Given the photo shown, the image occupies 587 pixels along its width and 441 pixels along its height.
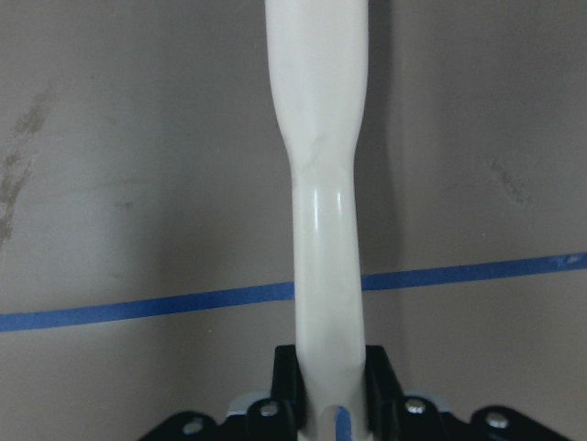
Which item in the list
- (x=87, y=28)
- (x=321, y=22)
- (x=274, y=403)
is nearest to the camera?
(x=274, y=403)

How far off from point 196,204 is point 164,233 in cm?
2.4

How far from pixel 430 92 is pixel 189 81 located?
12.8 cm

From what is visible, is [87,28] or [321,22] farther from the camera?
[87,28]

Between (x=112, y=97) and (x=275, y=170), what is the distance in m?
0.093

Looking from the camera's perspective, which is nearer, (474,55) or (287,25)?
(287,25)

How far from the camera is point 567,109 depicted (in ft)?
0.760

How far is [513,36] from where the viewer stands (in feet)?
0.735

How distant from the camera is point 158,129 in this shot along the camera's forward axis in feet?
0.739

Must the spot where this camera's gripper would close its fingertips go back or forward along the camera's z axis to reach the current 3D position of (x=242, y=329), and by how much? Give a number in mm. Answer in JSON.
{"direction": "forward", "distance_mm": 85}

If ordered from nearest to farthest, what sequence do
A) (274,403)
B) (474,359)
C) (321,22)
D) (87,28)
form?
1. (274,403)
2. (321,22)
3. (87,28)
4. (474,359)

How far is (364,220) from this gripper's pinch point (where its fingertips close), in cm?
10.0

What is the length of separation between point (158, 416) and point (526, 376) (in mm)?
223

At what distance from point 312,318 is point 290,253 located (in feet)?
0.326

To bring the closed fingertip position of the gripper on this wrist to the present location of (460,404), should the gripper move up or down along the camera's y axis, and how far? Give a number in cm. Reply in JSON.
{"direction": "down", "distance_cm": 5.3}

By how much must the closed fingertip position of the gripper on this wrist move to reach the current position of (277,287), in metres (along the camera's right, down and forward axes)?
(-0.023, -0.021, 0.082)

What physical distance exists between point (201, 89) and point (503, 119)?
0.163 meters

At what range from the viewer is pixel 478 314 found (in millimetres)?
249

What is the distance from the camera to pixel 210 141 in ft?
0.745

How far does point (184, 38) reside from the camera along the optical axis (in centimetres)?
21.8

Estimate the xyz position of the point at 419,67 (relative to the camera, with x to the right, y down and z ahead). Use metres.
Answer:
(0.065, -0.082, 0.225)

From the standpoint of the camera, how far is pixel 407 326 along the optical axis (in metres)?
0.249

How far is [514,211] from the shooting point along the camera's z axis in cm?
24.0

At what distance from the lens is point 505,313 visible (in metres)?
0.250

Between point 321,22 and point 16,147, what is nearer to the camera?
point 321,22

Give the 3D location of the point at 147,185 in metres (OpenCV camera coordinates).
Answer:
(-0.080, -0.020, 0.230)

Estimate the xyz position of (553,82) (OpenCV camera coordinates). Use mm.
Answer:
(139, -75, 229)
